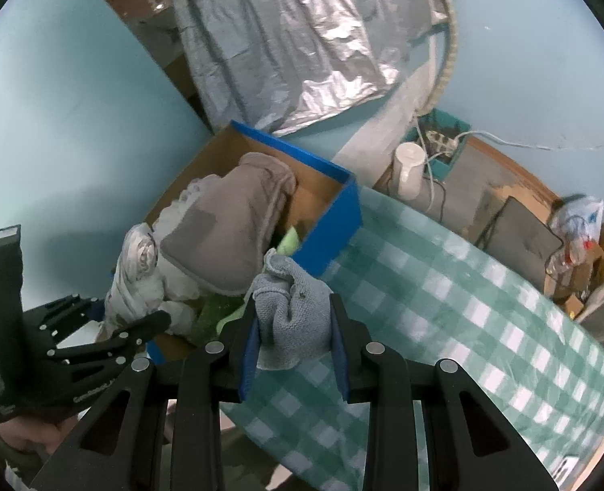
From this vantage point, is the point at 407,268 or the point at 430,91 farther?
the point at 430,91

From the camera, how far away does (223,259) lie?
0.778 feet

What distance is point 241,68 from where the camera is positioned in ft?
1.040

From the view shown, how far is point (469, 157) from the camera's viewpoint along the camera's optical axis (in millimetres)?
1030

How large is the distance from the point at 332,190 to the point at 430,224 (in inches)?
5.60

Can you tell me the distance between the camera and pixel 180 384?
5.6cm

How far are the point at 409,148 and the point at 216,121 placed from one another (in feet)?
2.614

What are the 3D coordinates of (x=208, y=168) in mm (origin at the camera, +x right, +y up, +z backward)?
(-145, 119, -353)

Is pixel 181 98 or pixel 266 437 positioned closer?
pixel 266 437

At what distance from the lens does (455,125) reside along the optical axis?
3.286 feet

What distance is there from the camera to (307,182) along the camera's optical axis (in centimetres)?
34.1

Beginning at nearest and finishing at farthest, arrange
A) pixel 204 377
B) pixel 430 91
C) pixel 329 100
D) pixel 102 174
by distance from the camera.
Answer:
pixel 204 377 → pixel 102 174 → pixel 329 100 → pixel 430 91

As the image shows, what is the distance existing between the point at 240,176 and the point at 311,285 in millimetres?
217

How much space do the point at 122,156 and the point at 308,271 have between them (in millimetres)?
334

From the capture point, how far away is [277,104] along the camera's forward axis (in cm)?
40.7

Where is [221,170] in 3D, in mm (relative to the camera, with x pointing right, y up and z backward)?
(-130, 121, -372)

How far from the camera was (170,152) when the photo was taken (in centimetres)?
35.9

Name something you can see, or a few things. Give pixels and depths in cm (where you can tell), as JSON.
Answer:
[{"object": "box", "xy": [341, 223], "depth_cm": 27.8}, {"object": "grey knitted cloth", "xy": [289, 300], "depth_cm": 10.6}, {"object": "dark laptop-like slab", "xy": [523, 236]}, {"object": "teal tray", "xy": [443, 138], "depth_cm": 100.7}, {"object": "silver foil sheet", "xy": [297, 50], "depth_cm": 34.9}, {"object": "white cylinder", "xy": [409, 169], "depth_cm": 84.4}]
